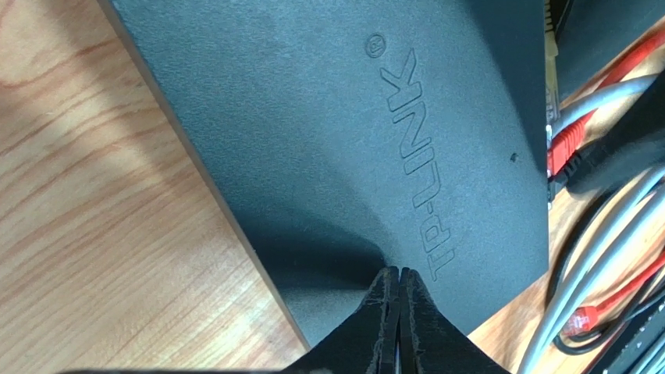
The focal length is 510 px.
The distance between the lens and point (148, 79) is 4.0 inches.
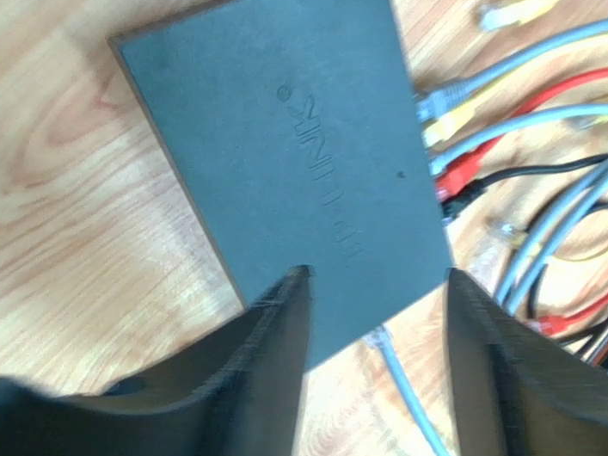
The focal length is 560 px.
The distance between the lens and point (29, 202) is 8.2 inches.
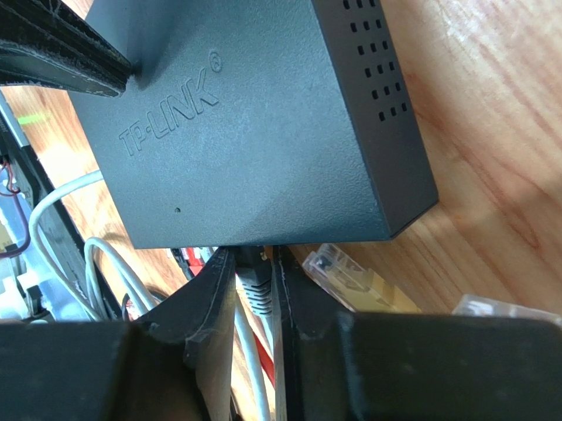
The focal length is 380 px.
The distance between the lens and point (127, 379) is 1.3 inches.
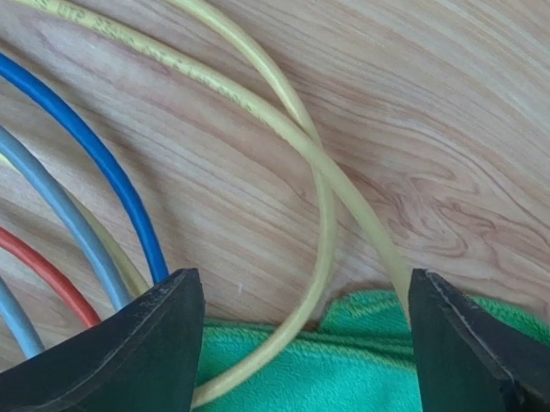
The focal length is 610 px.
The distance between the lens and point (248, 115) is 8.4 inches.
